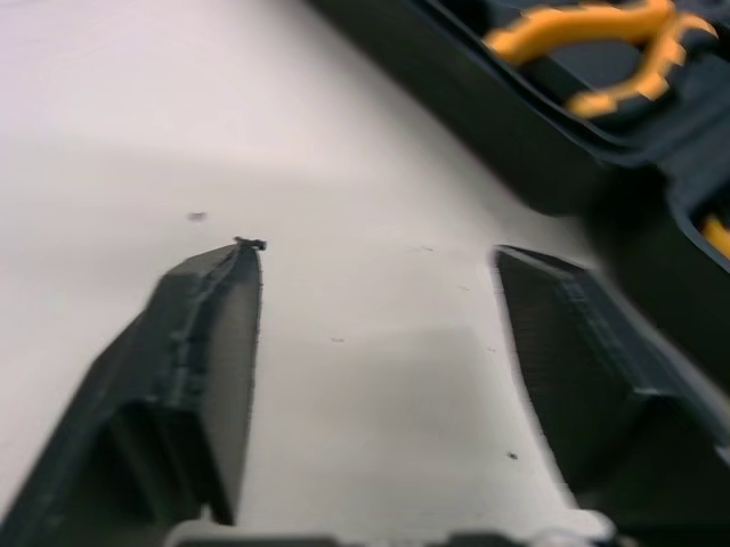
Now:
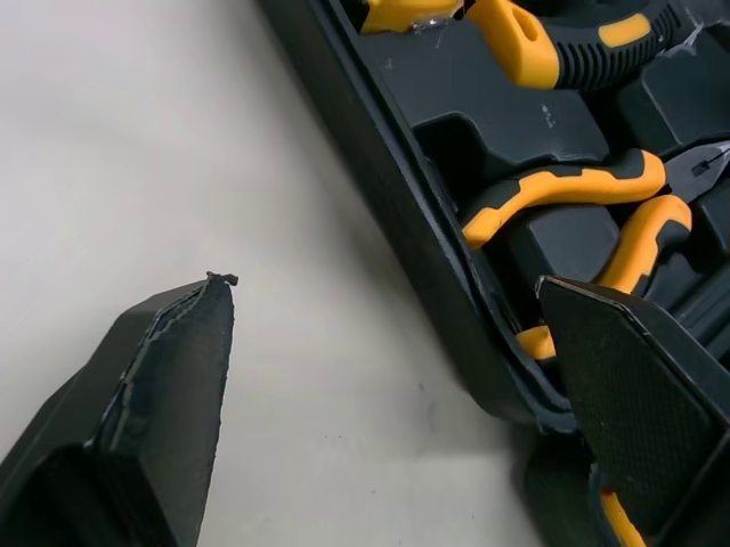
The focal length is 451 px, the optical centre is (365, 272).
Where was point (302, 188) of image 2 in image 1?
[363, 114]
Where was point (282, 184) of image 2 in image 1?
[346, 114]
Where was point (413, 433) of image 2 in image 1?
hidden
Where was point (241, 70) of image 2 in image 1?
[301, 58]
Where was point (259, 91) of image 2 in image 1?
[317, 66]
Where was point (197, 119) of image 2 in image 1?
[273, 88]
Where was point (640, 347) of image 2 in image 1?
on the gripper
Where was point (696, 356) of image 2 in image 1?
on the gripper
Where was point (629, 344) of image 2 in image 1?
on the gripper
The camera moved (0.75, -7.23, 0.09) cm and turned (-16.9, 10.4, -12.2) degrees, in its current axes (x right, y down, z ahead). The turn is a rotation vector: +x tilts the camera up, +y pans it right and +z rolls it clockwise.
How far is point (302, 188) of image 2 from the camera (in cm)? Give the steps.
Same point in image 1: (363, 114)
Lens distortion: small
With the camera's turn undone = (363, 114) rotated by (16.9, -10.4, 12.2) degrees = (329, -66)
Parallax in y = -66 - 188 = -254 px
Pixels from centre = -66 - 272 = -338 px
Depth = (focal length * move down - pixels from centre * move ahead) / parallax = (451 * (-7.23) - (-338) * 0.09) / (-254) = (-3260.73 - (-30.42)) / (-254) = -3230.31 / (-254) = 12.7 cm
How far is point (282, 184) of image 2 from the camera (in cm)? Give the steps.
Same point in image 1: (346, 114)
Lens distortion: small
With the camera's turn undone = (346, 114) rotated by (16.9, -10.4, 12.2) degrees = (309, -73)
Parallax in y = -73 - 184 = -257 px
Pixels from centre = -73 - 272 = -345 px
Depth = (focal length * move down - pixels from centre * move ahead) / parallax = (451 * (-7.23) - (-345) * 0.09) / (-257) = (-3260.73 - (-31.05)) / (-257) = -3229.68 / (-257) = 12.6 cm
